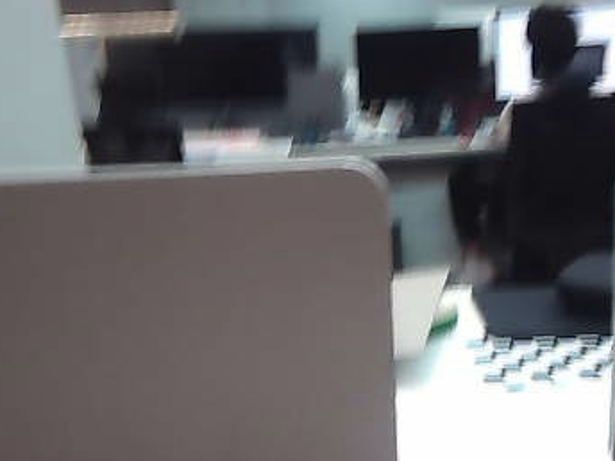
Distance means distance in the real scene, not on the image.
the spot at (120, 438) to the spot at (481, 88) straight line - 336.5 centimetres
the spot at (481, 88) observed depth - 384.2 centimetres
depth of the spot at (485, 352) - 114.0 centimetres
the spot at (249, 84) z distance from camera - 400.7 centimetres
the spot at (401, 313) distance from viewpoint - 116.7 centimetres
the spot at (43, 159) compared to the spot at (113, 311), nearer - the spot at (113, 311)
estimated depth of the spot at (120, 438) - 74.2 centimetres
